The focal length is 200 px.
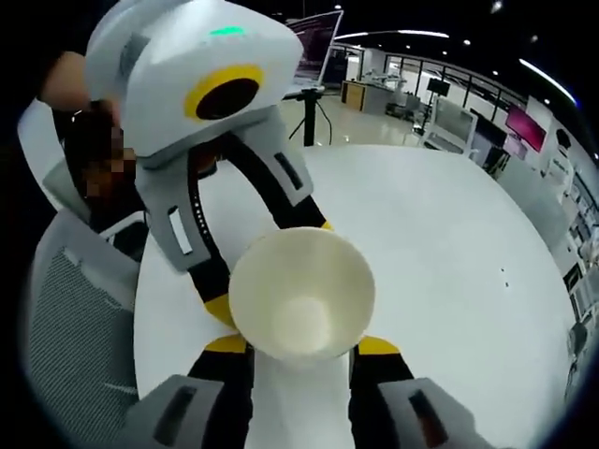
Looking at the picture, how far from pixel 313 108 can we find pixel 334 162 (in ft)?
0.927

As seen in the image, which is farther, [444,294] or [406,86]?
[406,86]

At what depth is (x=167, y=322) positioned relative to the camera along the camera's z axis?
0.180 meters

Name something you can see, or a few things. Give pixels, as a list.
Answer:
- chair [75,327]
- cup [301,292]

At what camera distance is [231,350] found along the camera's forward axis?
82 mm

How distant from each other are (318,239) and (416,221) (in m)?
0.280

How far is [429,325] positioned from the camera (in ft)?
0.610

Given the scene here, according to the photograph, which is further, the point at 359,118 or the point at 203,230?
the point at 359,118

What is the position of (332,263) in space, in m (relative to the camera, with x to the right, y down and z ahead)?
(0.018, 0.013, 0.106)

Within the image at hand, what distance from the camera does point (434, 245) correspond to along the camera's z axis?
0.885 feet

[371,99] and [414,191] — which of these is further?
[371,99]

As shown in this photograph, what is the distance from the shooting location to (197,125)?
0.058 meters

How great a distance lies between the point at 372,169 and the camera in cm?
41.5

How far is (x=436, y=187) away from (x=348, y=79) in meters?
5.682

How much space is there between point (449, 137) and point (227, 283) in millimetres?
1923

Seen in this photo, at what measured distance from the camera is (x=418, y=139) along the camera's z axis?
2.955 meters

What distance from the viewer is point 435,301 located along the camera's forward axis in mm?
206

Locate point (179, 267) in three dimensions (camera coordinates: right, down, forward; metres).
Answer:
(-0.067, 0.016, 0.094)
